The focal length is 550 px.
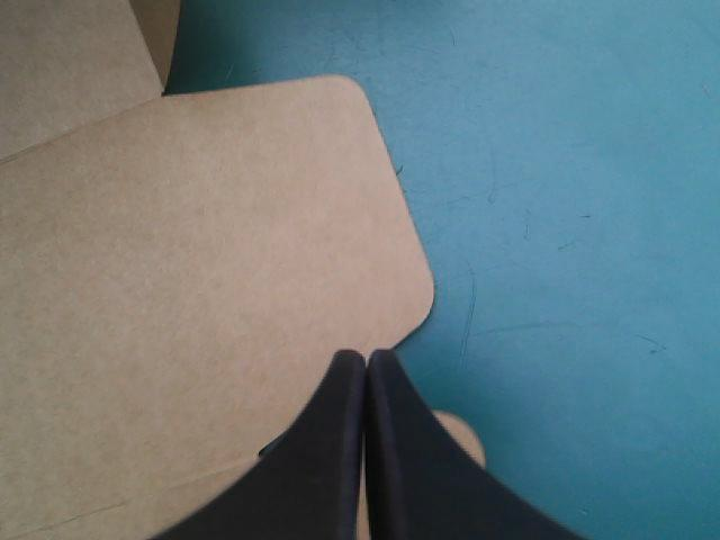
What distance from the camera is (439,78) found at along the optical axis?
0.271m

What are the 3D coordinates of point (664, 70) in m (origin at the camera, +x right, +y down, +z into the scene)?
(0.140, -0.080, 0.258)

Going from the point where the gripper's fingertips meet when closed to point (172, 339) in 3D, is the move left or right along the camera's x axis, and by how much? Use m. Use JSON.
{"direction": "left", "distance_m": 0.089}

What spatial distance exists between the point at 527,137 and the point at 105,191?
8.17 inches

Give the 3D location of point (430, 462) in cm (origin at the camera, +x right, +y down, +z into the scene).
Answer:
(1.0, 3.0, 7.7)

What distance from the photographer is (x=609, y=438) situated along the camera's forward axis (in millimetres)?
234

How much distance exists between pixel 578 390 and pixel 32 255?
0.265 m

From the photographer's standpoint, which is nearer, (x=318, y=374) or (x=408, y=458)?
(x=408, y=458)

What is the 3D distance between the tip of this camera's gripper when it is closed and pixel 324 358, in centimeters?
13.2

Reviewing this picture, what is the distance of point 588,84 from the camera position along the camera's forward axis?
0.261 meters

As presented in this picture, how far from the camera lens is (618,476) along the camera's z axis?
0.757 ft

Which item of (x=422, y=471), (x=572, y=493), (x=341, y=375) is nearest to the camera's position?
(x=422, y=471)

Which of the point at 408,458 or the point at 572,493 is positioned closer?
the point at 408,458

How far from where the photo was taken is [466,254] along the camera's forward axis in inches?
10.01

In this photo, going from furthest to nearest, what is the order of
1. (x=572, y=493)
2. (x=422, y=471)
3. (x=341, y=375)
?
(x=572, y=493), (x=341, y=375), (x=422, y=471)

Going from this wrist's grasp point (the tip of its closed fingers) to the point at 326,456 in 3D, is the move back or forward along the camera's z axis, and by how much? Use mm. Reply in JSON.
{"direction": "back", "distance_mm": 44}

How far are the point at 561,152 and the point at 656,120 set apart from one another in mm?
44

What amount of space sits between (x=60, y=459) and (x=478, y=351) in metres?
0.197

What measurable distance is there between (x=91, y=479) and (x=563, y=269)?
0.762 ft

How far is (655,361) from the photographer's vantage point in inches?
9.31

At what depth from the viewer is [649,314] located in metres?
0.240

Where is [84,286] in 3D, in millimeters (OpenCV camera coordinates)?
(-133, 21, 272)

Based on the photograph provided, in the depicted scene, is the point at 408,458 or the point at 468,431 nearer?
the point at 408,458

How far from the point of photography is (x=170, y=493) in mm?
249

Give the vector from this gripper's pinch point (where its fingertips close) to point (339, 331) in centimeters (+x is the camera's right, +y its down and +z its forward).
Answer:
(-1.0, 0.8, 13.1)

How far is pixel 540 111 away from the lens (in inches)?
10.29

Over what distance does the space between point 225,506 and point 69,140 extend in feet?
0.889
